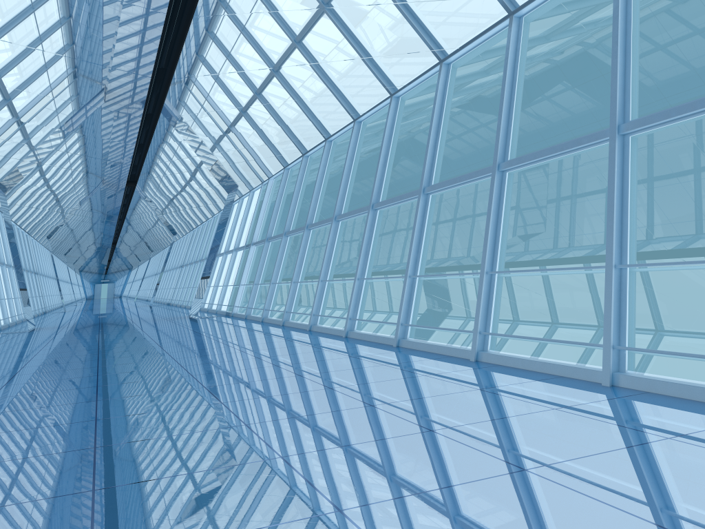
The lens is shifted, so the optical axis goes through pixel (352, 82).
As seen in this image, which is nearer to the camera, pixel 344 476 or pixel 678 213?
pixel 344 476

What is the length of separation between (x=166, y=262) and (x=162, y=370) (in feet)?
104

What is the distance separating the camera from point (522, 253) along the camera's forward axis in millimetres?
40940

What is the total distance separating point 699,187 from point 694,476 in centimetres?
5447

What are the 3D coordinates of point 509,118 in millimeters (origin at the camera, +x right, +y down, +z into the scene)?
(2111, 486, 7855)

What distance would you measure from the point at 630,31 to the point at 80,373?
7.86 metres

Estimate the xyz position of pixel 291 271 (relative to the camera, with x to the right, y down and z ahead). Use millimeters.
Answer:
(-3143, 9706, 30066)

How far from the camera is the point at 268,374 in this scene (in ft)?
21.4

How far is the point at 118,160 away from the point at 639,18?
5166cm

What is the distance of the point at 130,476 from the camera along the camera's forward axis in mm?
3222

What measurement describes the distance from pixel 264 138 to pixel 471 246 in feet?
92.9

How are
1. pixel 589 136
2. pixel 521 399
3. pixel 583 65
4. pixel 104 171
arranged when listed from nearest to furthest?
pixel 521 399 < pixel 589 136 < pixel 104 171 < pixel 583 65

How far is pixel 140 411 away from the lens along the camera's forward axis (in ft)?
16.2

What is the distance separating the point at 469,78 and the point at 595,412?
1669 inches

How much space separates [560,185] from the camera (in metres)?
45.2

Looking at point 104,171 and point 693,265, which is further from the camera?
point 693,265

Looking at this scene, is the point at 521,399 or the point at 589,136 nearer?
the point at 521,399

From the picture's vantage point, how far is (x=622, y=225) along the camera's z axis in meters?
5.44

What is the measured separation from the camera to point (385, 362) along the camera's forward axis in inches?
270

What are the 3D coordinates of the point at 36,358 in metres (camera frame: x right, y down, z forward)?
(-5.21, 4.55, 9.62)

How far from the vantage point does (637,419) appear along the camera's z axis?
148 inches

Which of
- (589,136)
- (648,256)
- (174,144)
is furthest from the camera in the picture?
(648,256)

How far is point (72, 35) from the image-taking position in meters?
6.59
